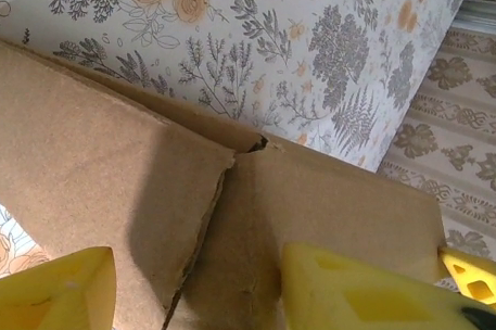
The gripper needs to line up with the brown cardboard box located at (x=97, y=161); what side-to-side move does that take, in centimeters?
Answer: 2.7 cm left to line up with the brown cardboard box located at (x=97, y=161).
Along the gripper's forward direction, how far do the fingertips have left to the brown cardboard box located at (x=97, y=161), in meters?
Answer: Approximately 0.029 m.
